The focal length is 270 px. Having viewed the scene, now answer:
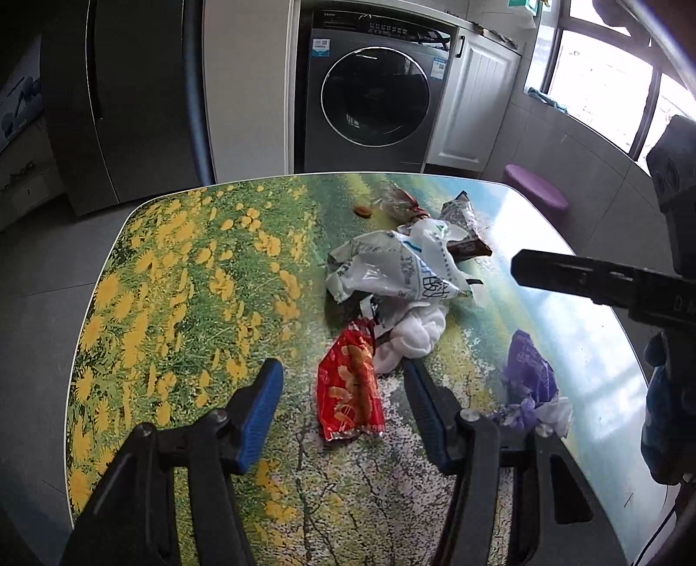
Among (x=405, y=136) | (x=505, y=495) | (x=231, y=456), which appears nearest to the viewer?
(x=231, y=456)

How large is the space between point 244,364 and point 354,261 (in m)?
0.094

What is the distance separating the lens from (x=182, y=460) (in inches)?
2.38

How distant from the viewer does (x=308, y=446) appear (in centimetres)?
12.7

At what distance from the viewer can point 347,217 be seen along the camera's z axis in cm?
25.4

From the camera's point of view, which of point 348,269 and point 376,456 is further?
point 348,269

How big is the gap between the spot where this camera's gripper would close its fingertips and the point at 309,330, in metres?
0.050

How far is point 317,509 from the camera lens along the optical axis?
105mm

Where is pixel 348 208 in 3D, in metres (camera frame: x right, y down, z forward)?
(0.004, -0.086, 0.263)

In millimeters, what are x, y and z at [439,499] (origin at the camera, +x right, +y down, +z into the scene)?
(53, 115, 109)

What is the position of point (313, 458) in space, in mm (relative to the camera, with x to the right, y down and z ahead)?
(-17, 88, 123)

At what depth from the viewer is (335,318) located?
0.594 ft

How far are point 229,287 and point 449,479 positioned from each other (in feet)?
0.650

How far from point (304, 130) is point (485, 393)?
118.3cm

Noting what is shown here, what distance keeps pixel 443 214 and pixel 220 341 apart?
0.749 feet

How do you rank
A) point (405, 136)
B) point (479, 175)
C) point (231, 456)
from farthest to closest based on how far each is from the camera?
point (479, 175) > point (405, 136) > point (231, 456)

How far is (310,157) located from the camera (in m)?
1.088

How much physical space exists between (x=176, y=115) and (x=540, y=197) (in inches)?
55.33

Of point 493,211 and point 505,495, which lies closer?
point 505,495

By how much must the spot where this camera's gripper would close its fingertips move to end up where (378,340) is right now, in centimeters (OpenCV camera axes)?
(2.1, -0.6, 3.2)

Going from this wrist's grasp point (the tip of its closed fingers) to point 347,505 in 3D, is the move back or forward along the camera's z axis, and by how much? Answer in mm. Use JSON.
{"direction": "back", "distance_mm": 23}

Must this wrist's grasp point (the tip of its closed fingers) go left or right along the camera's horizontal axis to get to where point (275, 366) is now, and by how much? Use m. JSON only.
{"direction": "left", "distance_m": 0.030}

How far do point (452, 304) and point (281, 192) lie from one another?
0.210 metres

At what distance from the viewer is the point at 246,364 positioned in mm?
154

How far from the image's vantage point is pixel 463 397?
0.150 m

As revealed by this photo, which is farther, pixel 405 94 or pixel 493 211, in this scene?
pixel 405 94

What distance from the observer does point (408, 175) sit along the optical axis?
1.074 feet
